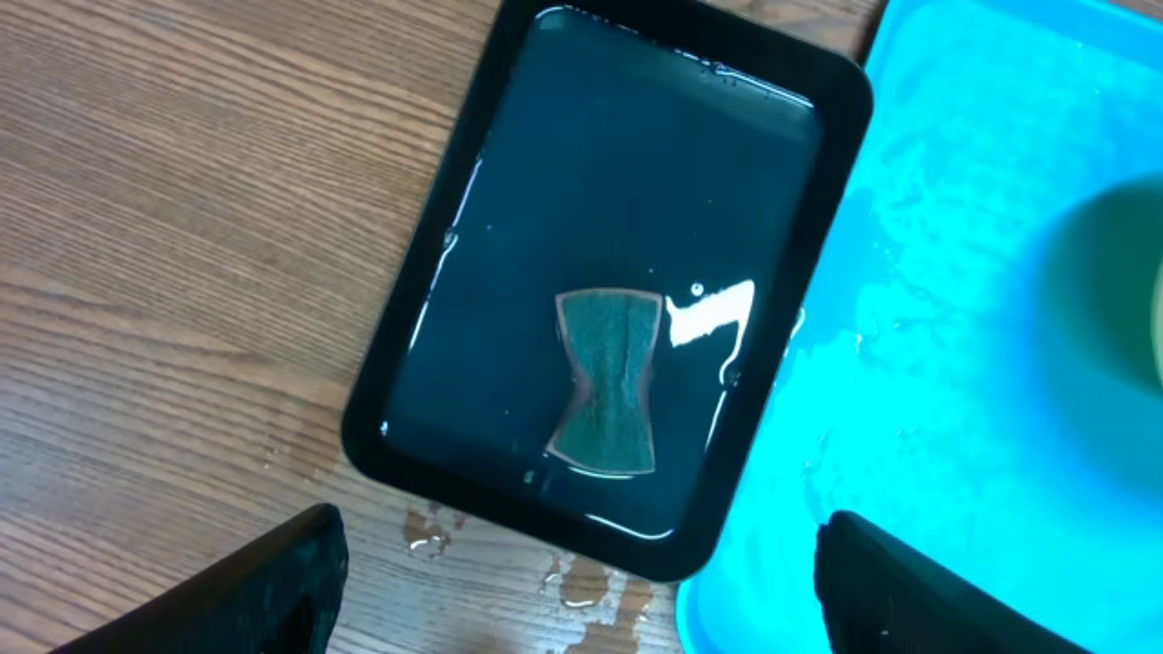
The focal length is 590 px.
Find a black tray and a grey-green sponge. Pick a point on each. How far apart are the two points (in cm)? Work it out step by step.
Black tray: at (418, 346), depth ≈ 31.1 cm
Grey-green sponge: at (609, 380), depth ≈ 29.4 cm
Gap across the image ≈ 10.1 cm
Depth gap = 31.1 - 29.4 = 1.7 cm
Distance = √(gap across the image² + depth gap²) = √(10.1² + 1.7²) = 10.2 cm
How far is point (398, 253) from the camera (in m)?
0.315
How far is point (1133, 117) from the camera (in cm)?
32.5
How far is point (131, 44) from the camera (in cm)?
31.3
